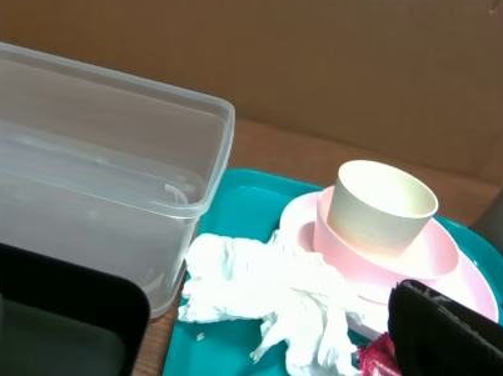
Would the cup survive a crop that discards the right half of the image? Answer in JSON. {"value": "no"}
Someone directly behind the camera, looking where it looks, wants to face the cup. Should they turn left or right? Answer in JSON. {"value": "right"}
